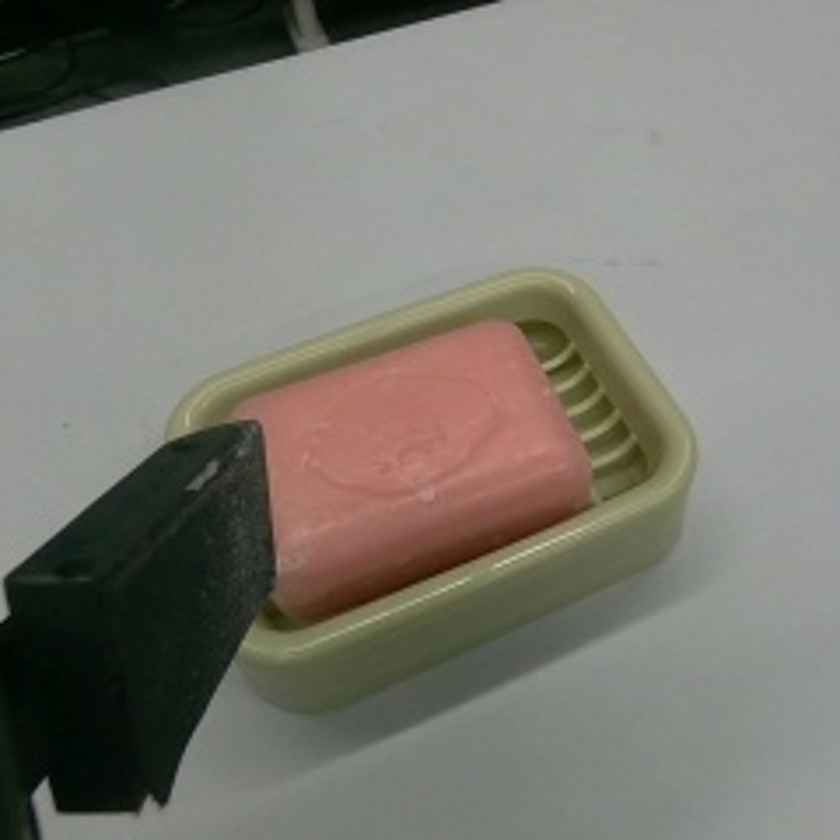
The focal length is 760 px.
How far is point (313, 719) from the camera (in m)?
0.183
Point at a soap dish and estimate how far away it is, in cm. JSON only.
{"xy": [320, 663], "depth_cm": 16.4}
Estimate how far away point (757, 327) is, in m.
0.246
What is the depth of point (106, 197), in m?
0.289
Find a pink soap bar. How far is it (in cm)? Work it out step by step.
Location: (428, 463)
Edges: (373, 357), (444, 569)
Size in pixels = √((444 - 373)² + (569 - 357)²) = 224 px
True size ≈ 5.4 cm
Depth = focal length × true size / size in pixels = 760 × 5.4 / 224 = 18.3 cm
